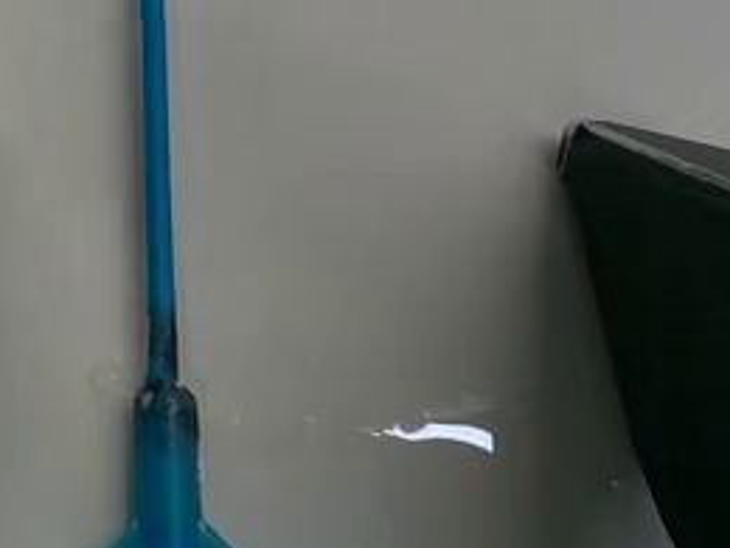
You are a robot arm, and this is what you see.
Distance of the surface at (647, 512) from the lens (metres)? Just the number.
0.098
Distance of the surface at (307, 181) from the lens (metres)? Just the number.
0.101
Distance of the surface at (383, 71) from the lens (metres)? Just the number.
0.104
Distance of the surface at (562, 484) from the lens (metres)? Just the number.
0.098
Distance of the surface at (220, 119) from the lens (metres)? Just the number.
0.101
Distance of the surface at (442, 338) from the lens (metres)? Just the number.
0.100
